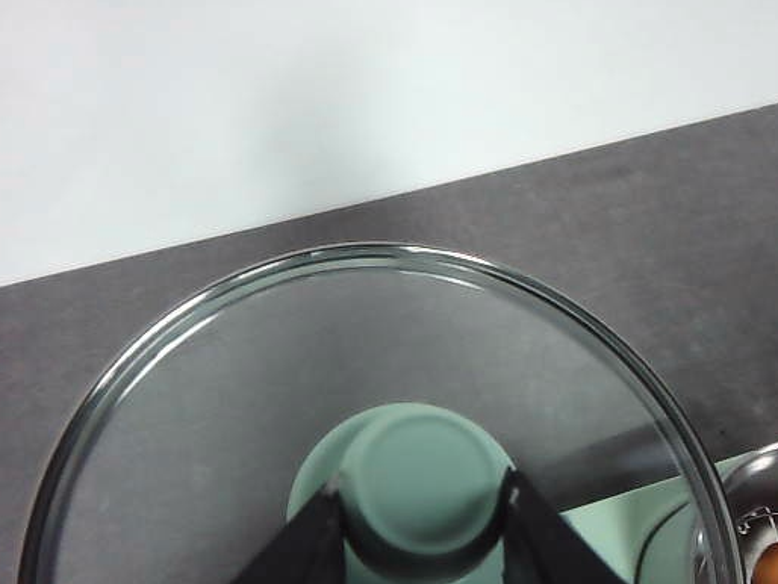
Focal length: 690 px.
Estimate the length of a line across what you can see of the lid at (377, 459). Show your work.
Physical span ≈ 14.8 cm
Edges: (47, 474), (699, 446)
Span in pixels = √((699 − 47)² + (474 − 446)²) = 653 px
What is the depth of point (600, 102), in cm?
59.9
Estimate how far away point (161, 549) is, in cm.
42.8
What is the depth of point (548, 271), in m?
0.571
